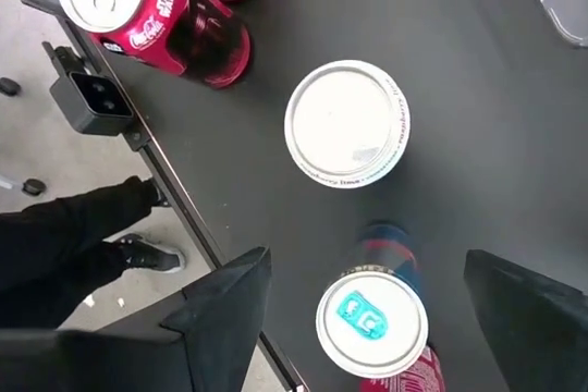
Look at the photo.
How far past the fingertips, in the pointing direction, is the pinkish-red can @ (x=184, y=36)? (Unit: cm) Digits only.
14.1

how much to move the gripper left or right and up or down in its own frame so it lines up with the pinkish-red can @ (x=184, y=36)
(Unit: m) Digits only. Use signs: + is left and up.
(+0.104, +0.074)

